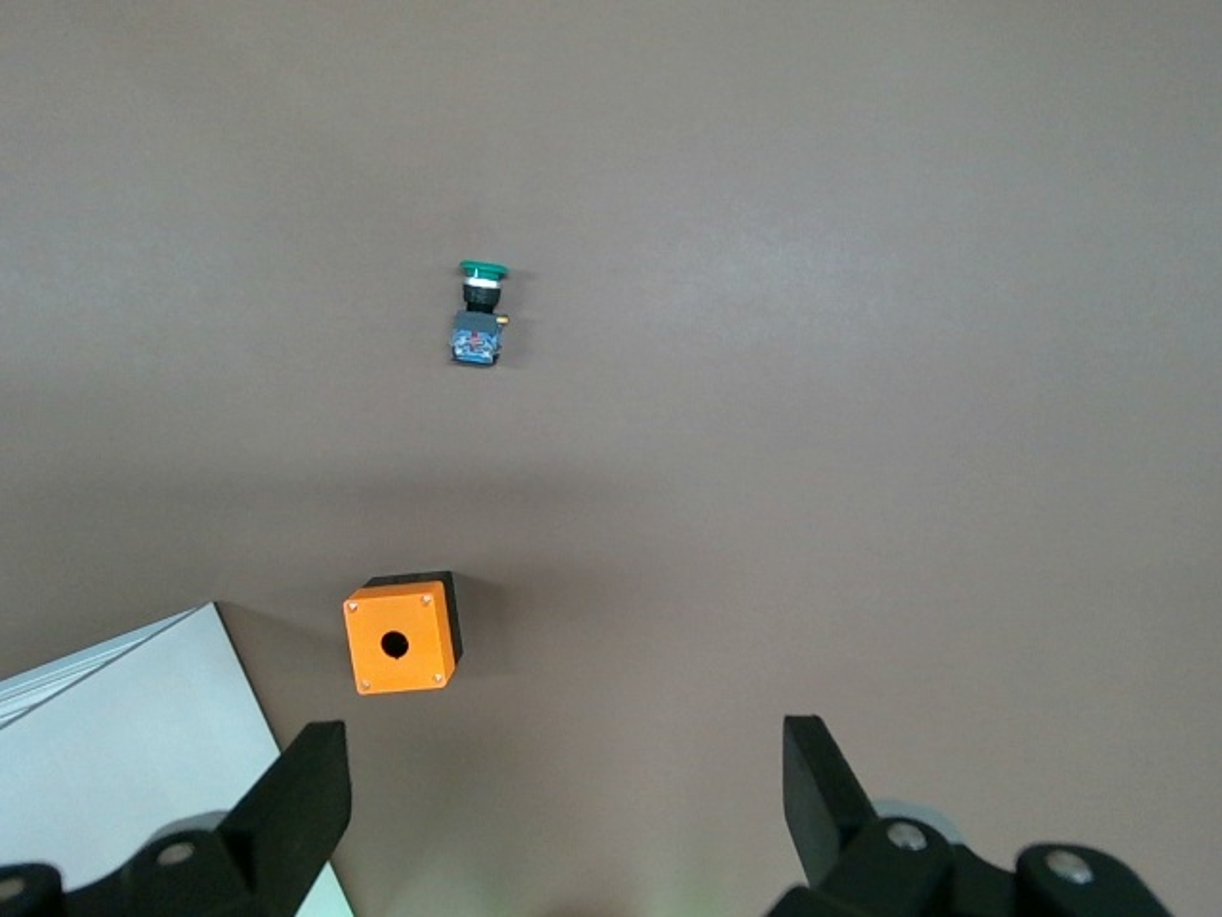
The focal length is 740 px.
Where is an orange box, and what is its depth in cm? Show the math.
Position in the image: (405, 640)
Edges: (348, 639), (456, 628)
Size in the image = sqrt((456 - 348)^2 + (639 - 628)^2) = 109 px
True size ≈ 8.3 cm
Distance from the camera = focal length * true size / size in the image = 740 * 8.3 / 109 = 56.3 cm
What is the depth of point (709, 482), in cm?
61.0
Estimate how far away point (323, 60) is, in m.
0.57
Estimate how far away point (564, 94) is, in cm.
57.0
